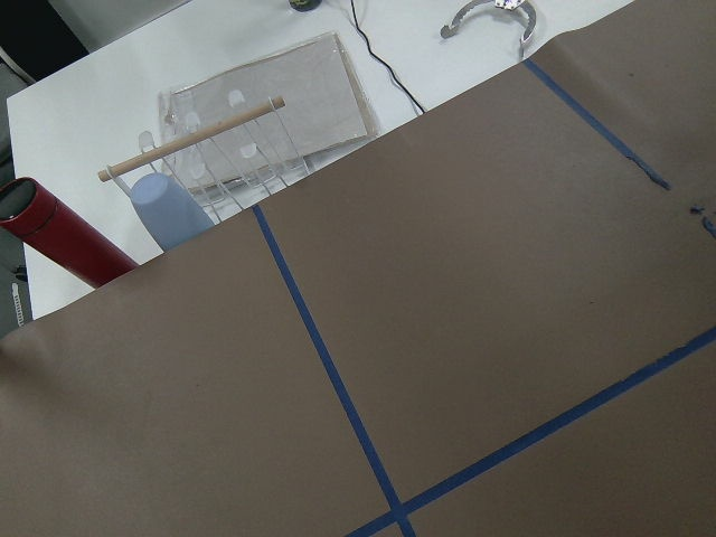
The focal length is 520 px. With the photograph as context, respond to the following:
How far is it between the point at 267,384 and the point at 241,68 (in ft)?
2.133

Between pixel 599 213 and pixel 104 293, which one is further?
pixel 104 293

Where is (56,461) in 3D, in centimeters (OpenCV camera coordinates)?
(-32.5, 20.5, 55.8)

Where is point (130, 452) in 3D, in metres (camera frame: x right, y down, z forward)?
(-0.239, 0.190, 0.545)

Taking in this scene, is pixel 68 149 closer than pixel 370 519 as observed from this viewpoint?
No

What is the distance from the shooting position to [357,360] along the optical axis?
53.7 centimetres

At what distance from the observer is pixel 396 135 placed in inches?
26.27

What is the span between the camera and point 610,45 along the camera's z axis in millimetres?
659

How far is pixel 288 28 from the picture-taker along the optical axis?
3.252 feet

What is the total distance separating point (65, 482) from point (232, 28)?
0.858 metres

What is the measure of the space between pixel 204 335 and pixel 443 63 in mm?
585

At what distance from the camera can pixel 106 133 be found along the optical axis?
0.968m

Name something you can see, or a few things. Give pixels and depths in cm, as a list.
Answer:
- red tube [56, 235]: 63.2 cm
- blue cup [168, 213]: 64.8 cm

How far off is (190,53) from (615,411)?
967 millimetres

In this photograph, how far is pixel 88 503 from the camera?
0.528m

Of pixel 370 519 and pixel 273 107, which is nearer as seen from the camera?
pixel 370 519

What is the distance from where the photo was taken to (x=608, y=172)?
57.5cm

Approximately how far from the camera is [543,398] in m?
0.480
